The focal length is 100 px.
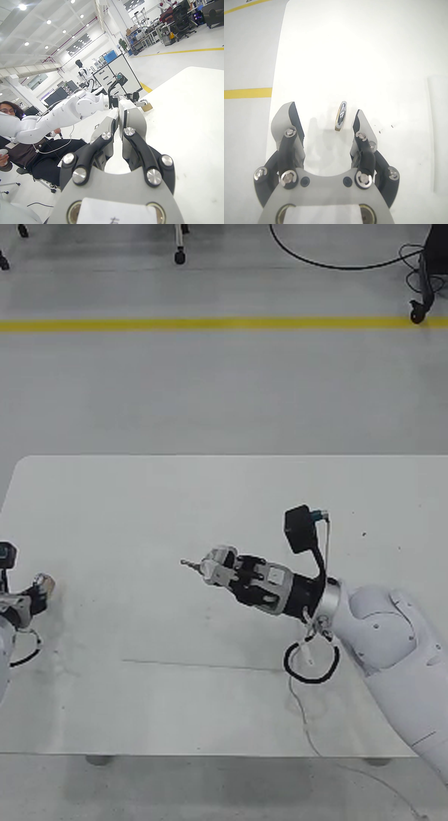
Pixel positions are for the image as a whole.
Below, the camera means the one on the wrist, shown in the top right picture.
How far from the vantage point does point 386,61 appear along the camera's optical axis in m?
0.201

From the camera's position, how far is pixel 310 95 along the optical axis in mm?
193

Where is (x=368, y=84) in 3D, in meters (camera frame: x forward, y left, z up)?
(0.194, -0.060, 0.051)

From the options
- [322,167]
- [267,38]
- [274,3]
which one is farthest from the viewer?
[274,3]

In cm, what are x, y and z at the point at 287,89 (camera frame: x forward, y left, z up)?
(19.7, 9.8, 4.6)

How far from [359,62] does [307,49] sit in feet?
0.370

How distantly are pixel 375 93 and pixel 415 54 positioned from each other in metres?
0.117

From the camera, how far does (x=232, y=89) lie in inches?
38.58

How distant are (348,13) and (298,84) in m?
0.204

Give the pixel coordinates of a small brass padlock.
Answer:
[341,116]

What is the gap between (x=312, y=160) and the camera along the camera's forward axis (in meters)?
0.173

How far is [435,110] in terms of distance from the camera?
182 millimetres

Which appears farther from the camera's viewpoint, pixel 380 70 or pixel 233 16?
pixel 233 16

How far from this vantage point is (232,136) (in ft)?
2.763

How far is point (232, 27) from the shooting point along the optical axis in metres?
1.163

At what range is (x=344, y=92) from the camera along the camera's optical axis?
0.631ft

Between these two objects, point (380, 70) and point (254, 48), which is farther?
point (254, 48)

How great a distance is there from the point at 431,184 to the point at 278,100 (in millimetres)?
311
